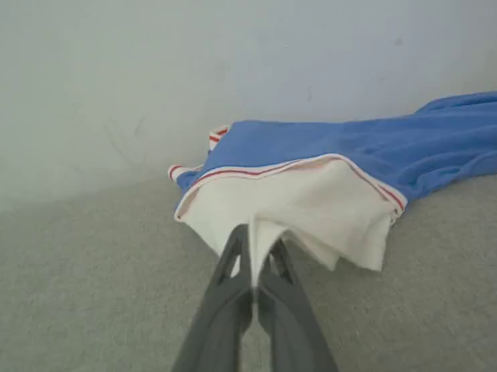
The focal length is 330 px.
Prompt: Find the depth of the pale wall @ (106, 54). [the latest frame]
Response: Approximately 14.6 inches.

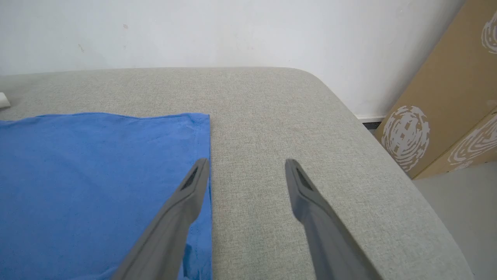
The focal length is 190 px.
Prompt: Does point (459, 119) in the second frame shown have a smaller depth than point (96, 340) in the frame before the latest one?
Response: Nope.

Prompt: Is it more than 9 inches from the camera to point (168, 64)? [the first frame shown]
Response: Yep.

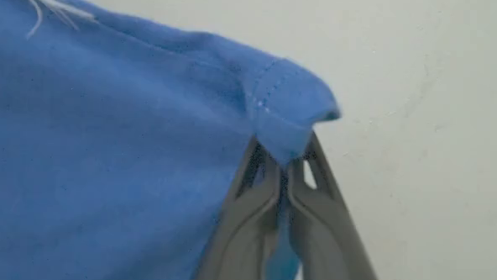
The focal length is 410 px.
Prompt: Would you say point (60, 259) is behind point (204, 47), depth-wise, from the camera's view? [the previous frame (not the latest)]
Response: Nope.

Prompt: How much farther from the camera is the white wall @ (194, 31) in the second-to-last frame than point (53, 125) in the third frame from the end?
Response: 2.8 inches.

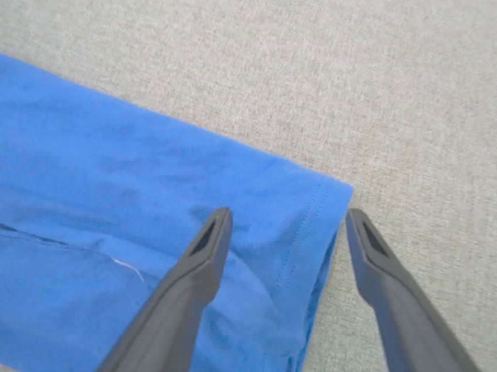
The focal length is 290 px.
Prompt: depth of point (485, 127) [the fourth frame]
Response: Approximately 7.3 inches.

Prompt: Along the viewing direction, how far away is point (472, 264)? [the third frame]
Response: Approximately 15.3 inches.

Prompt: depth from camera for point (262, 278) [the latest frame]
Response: Approximately 5.8 inches.

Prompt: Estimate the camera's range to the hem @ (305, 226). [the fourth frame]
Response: Approximately 5.9 inches.

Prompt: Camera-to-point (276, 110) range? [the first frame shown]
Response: Approximately 17.7 inches.

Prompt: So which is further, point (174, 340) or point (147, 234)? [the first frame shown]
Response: Point (147, 234).

